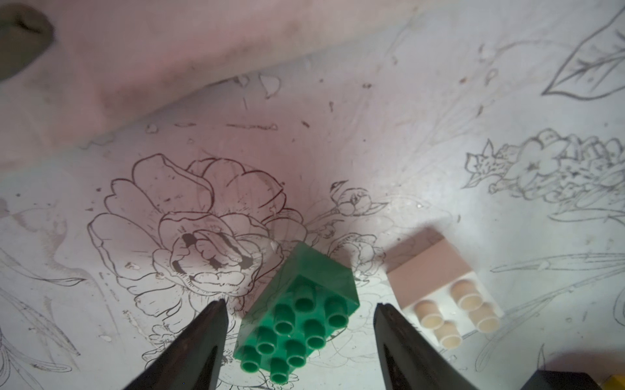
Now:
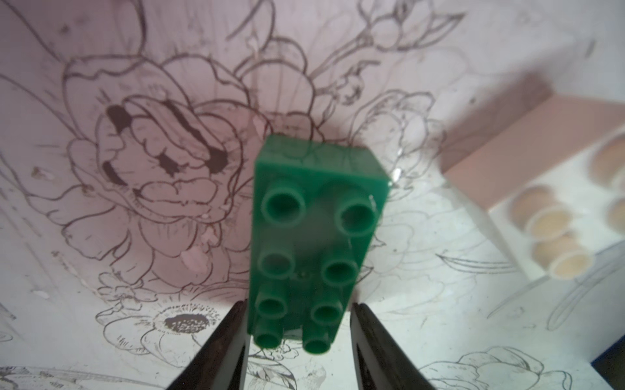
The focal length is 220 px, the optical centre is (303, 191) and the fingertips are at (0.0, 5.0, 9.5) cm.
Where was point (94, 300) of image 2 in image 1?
[144, 343]
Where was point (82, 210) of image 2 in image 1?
[152, 286]
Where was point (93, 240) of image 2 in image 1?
[155, 304]
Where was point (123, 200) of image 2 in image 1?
[182, 281]
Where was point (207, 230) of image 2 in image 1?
[235, 300]
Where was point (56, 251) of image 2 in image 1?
[126, 310]
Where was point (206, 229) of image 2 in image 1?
[234, 299]
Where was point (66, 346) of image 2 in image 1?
[112, 377]
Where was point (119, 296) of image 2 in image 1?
[164, 341]
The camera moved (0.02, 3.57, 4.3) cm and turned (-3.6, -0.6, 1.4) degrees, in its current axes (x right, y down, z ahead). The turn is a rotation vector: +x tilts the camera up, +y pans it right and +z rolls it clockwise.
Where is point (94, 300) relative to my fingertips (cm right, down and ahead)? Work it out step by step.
In image 1: (144, 343)
Lens distortion: small
Without the rotation = (144, 343) rotated by (3.6, 0.6, -1.4) degrees = (157, 326)
Disparity in x = 157 - 94 = 63 px
Pixels from centre = 157 - 303 = -146 px
Depth = (focal length × move right - pixels from centre × move ahead) / disparity = (220 × 0.02 - (-146) × 4.3) / 63 = (4.4 - (-627.8)) / 63 = 632.2 / 63 = 10.0 cm
Right of the camera ≈ -9.5 cm
Down from the camera ≈ 4.7 cm
Offset = (right, down, depth) - fingertips = (-9.5, 4.7, 10.0) - (0.0, 5.0, 9.5) = (-9.5, -0.3, 0.5) cm
Would closing now pinch that exact spot? no
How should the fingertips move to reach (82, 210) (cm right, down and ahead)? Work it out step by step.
In image 1: (152, 286)
Lens distortion: small
Without the rotation = (152, 286) rotated by (3.6, 0.6, -1.4) degrees = (161, 273)
Disparity in x = 161 - 82 = 79 px
Pixels from centre = 161 - 303 = -142 px
Depth = (focal length × move right - pixels from centre × move ahead) / disparity = (220 × 0.02 - (-142) × 4.3) / 79 = (4.4 - (-610.6)) / 79 = 615 / 79 = 7.8 cm
Right of the camera = (x - centre x) × depth / focal length = (82 - 303) × 7.8 / 220 = -7.8 cm
Down from the camera = (y - centre y) × depth / focal length = (210 - 191) × 7.8 / 220 = 0.7 cm
Offset = (right, down, depth) - fingertips = (-7.8, 0.7, 7.8) - (0.0, 5.0, 9.5) = (-7.8, -4.3, -1.7) cm
Would closing now pinch that exact spot? no
